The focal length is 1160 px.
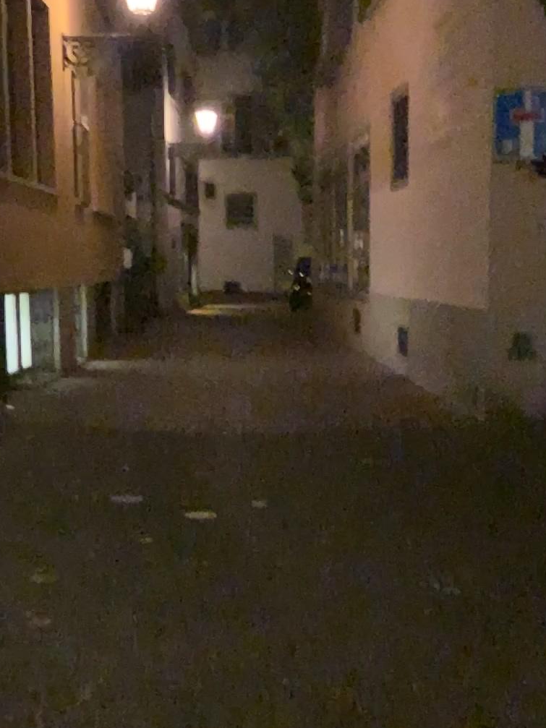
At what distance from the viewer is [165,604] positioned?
181 inches

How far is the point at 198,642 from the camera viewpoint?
4.19 m

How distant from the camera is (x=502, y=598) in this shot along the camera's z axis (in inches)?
191

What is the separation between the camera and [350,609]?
4.64 metres
